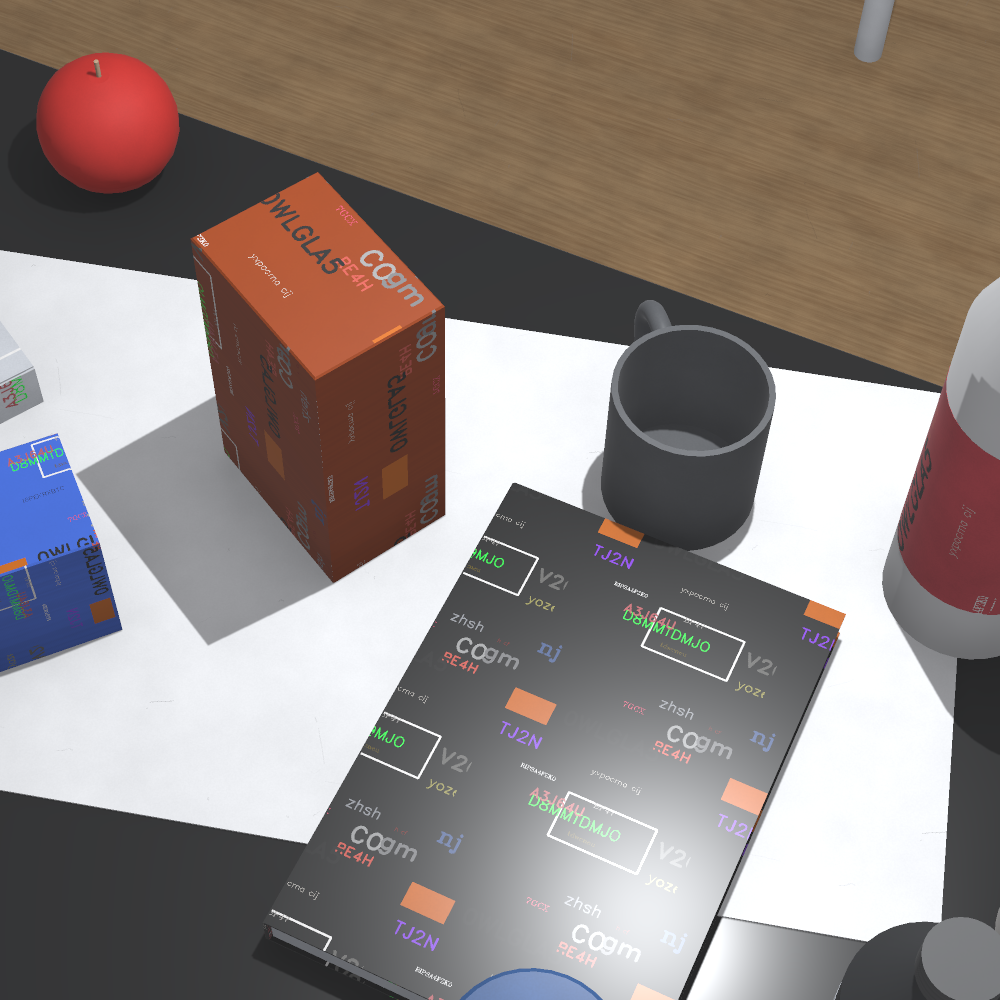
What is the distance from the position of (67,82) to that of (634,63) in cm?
106.4

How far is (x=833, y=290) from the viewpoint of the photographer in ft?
6.108

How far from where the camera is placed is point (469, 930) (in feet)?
2.752

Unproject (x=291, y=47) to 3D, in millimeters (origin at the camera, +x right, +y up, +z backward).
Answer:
(-207, 449, -2023)

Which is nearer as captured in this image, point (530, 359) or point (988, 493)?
point (988, 493)

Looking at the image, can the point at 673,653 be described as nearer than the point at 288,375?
No

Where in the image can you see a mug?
(690, 412)

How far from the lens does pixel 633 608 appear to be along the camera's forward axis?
3.040 feet

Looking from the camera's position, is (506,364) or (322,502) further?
(506,364)

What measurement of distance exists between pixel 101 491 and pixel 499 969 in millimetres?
311

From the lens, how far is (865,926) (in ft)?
2.829

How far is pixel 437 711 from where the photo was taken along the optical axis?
895mm

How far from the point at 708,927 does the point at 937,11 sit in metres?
1.446

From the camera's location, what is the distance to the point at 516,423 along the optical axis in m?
1.005

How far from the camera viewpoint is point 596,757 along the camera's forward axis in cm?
88.4

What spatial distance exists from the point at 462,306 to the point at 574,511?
0.150 metres

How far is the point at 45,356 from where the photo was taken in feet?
3.356

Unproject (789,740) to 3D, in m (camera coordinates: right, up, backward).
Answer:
(0.126, -0.105, -0.891)

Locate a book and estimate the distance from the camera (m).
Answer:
[560,767], 0.881 m
